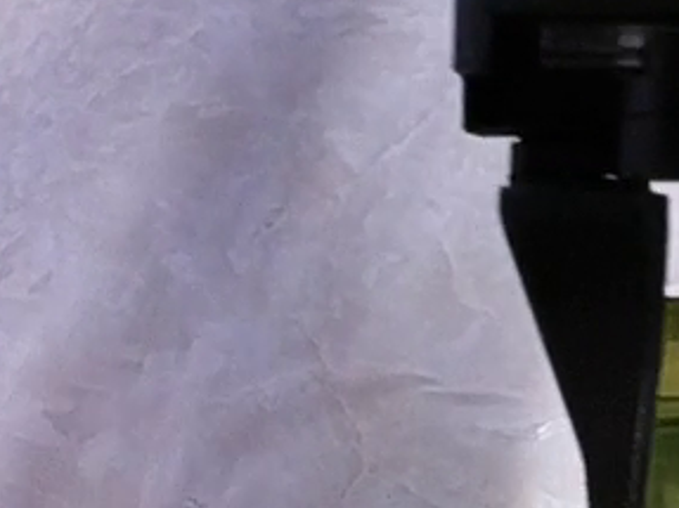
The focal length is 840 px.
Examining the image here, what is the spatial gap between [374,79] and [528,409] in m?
0.162

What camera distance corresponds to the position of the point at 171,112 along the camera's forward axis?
0.351 m

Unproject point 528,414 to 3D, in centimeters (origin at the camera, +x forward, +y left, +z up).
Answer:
(26.8, -6.1, -5.4)

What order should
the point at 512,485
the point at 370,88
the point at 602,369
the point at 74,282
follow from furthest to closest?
1. the point at 370,88
2. the point at 74,282
3. the point at 512,485
4. the point at 602,369

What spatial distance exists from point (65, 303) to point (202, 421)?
2.84 inches

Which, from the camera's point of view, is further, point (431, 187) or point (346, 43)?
point (346, 43)

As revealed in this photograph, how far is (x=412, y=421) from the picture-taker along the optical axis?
0.269 m

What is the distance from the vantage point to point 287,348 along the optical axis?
11.30 inches

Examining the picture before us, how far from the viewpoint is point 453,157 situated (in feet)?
1.082

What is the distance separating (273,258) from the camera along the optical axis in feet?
1.008

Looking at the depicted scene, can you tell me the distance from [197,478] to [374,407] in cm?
6.3

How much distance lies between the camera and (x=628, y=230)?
0.409 ft

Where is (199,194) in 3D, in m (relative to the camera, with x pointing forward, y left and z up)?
(0.326, 0.055, 0.022)

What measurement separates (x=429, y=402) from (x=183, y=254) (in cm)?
10.7

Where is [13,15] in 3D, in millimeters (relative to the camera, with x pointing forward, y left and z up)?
(396, 171, 116)

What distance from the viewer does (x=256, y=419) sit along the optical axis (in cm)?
27.3

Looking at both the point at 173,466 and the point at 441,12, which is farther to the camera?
the point at 441,12

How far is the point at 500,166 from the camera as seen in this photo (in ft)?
1.067

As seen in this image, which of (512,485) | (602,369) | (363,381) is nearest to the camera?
(602,369)

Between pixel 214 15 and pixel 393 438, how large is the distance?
0.222 metres

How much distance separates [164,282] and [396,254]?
86 millimetres

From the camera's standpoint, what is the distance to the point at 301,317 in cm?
29.3

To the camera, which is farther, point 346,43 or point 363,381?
point 346,43
